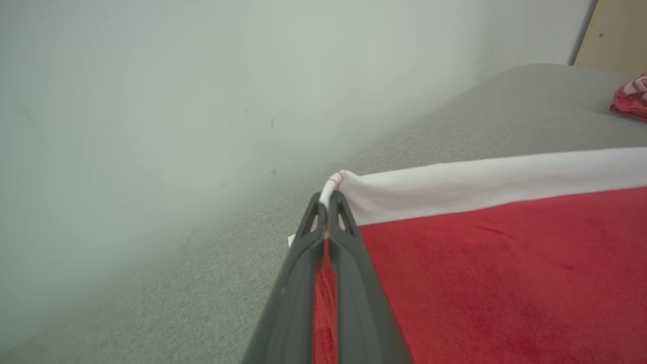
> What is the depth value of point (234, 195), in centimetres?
about 43.8 cm
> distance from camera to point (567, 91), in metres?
about 0.335 m
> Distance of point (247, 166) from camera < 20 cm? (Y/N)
N
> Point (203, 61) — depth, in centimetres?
about 31.7 cm
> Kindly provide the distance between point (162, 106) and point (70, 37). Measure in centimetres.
about 10.8 cm
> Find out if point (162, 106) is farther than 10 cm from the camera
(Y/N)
Y
